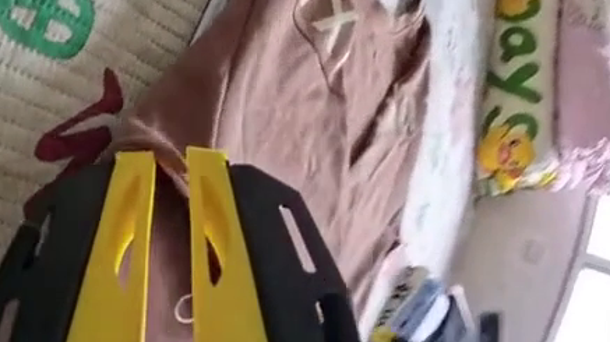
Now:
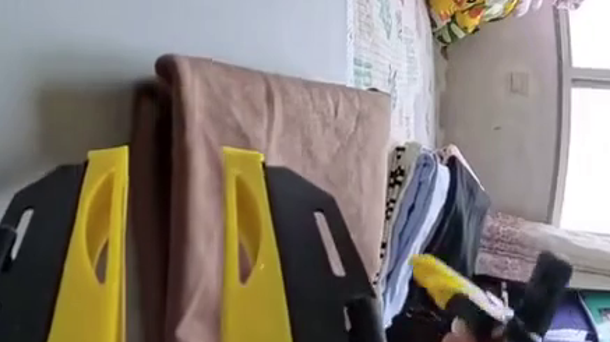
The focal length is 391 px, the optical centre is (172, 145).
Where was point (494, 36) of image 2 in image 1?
[524, 203]
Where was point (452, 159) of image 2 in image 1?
[453, 296]
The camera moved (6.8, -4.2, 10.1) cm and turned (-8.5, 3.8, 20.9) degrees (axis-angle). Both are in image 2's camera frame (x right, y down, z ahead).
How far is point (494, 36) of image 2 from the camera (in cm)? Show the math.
Match in image 1: (524, 203)
Lens distortion: too large to triangulate
Estimated depth: about 126.3 cm
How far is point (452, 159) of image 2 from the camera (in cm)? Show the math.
Match in image 1: (453, 296)
Lens distortion: too large to triangulate
Estimated depth: about 87.5 cm
